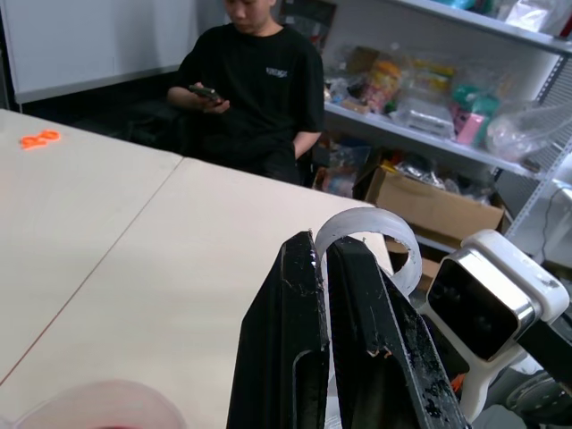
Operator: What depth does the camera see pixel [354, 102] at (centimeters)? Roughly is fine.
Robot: 155 centimeters.
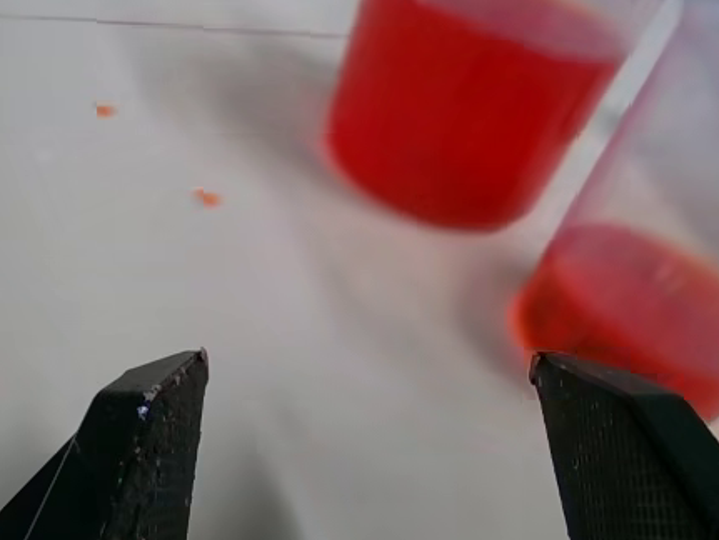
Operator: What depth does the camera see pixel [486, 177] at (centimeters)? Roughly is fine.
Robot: 22 centimeters.
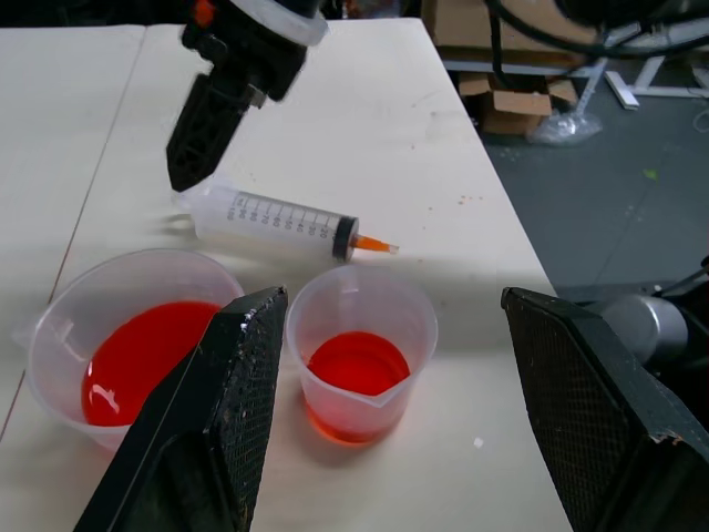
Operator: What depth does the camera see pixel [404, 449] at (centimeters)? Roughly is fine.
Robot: 27 centimeters.
